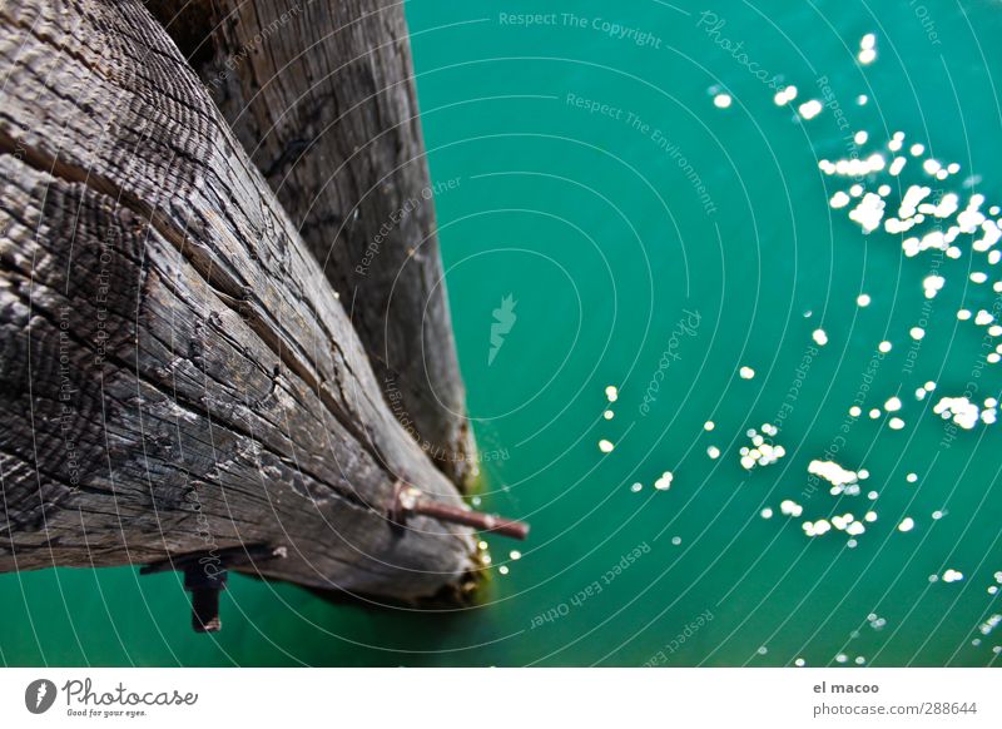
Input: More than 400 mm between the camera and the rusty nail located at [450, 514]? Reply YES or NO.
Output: YES.
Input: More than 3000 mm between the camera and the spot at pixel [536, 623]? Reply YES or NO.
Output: NO.
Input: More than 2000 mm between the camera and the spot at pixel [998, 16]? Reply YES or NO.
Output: NO.
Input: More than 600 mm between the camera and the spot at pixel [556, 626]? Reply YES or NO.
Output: YES.
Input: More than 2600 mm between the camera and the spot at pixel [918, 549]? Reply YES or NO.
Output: NO.
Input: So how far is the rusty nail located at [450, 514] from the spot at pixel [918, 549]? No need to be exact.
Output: 568 mm.
